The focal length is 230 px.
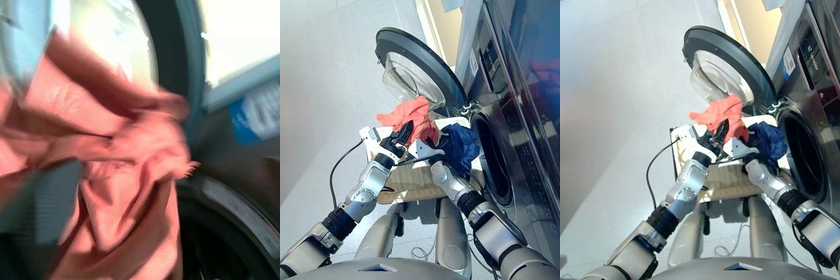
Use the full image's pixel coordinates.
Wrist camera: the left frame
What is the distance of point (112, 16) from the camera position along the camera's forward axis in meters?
0.24

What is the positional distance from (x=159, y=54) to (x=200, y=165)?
167 millimetres

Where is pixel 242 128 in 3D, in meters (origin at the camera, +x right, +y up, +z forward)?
(0.131, 0.015, 0.287)

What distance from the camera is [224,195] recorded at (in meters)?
0.29

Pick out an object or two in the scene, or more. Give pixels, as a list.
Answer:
- garment (131,145)

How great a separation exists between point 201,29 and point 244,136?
5.44 inches

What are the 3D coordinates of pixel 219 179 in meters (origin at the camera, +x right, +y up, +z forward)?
(0.106, -0.053, 0.302)

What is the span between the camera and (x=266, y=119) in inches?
10.61

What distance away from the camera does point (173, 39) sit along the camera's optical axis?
23.1 cm

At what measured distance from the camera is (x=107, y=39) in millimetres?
246

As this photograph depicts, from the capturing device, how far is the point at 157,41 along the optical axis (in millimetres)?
236

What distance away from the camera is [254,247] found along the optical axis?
25.7 cm

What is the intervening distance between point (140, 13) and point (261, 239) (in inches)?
10.96

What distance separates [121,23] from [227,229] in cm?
27.4

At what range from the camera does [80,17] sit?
0.26m
